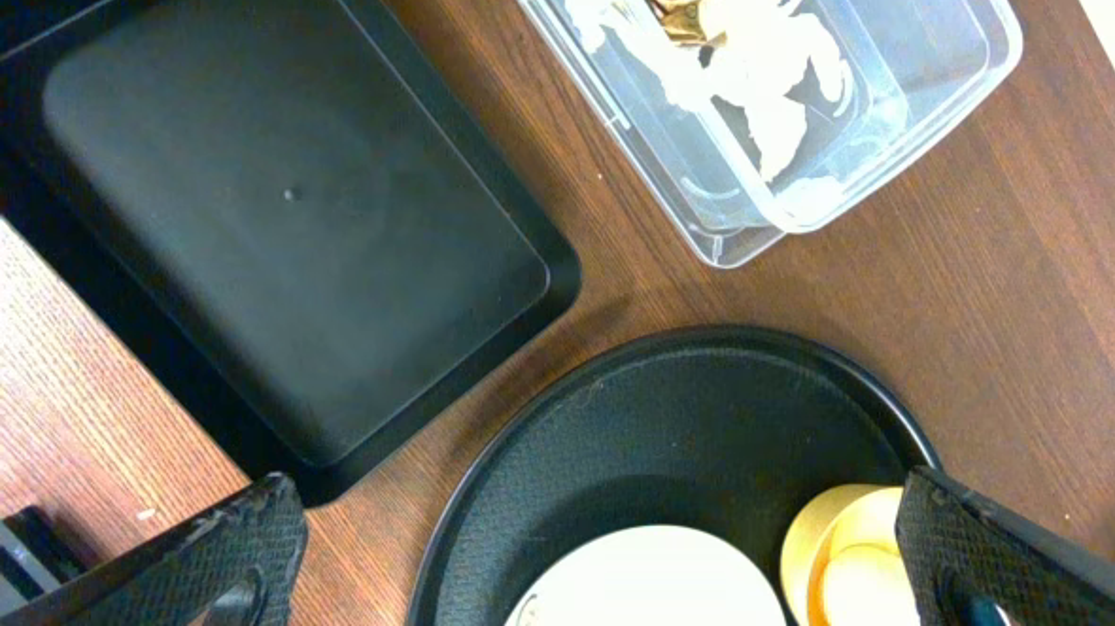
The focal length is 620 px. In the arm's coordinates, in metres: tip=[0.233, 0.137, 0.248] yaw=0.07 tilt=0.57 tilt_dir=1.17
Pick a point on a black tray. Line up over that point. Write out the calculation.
Black tray: pixel (267, 197)
Spot straight below the gripper: (479, 367)
Gap right in the image ≈ -0.108 m
Gap up in the image ≈ 0.088 m
Image right, in the arm's axes = (cos(yaw), sin(yaw)) = (cos(0.07), sin(0.07)) = (0.998, 0.070)
Image up, in the arm's axes = (-sin(yaw), cos(yaw)) = (-0.070, 0.998)
Move = gap right × image right + gap up × image up = -0.108 × (0.998, 0.070) + 0.088 × (-0.070, 0.998) = (-0.114, 0.080) m
Target = tip + move = (0.233, 0.137) + (-0.114, 0.080) = (0.119, 0.217) m
Distance to move = √((-0.114)² + 0.080²) = 0.139 m
Lined up before moving (within 0.02 m)? 0.139 ≥ 0.02, so no
